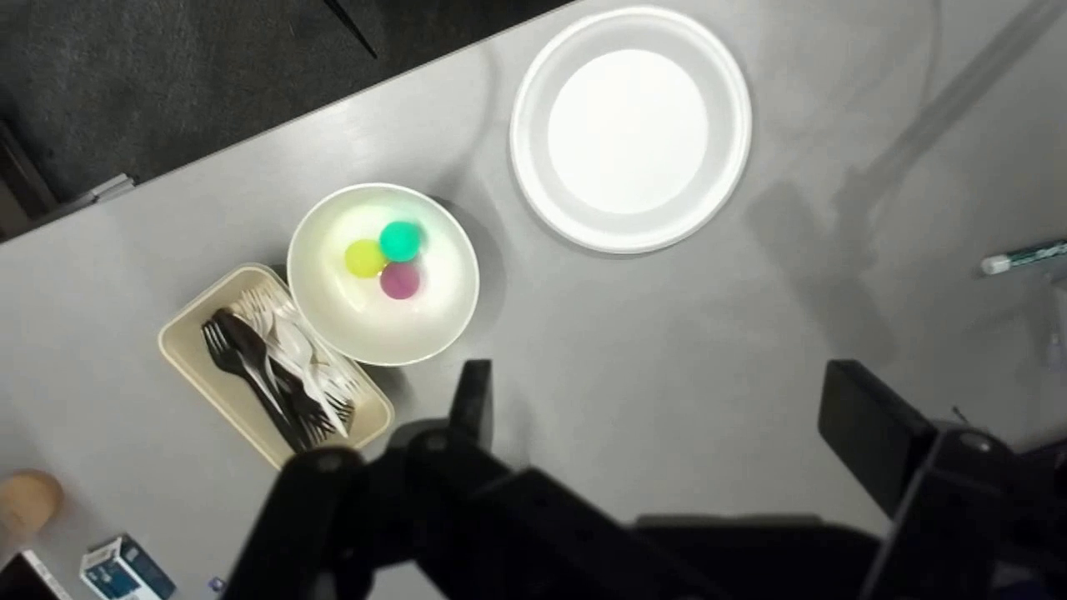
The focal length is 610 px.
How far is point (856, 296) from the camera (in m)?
0.64
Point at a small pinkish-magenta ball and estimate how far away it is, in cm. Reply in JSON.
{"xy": [400, 282], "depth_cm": 59.4}
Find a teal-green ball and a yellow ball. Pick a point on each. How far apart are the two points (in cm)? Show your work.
Teal-green ball: at (400, 242), depth: about 58.5 cm
Yellow ball: at (364, 257), depth: about 59.5 cm
Gap across the image: about 4.0 cm
Depth gap = 59.5 - 58.5 = 1.0 cm
Distance = sqrt(gap across the image^2 + depth gap^2) = sqrt(4.0^2 + 1.0^2) = 4.1 cm
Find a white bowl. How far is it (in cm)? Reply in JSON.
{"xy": [374, 332], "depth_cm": 61.1}
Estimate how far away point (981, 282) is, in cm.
63.6
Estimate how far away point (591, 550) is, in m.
0.08
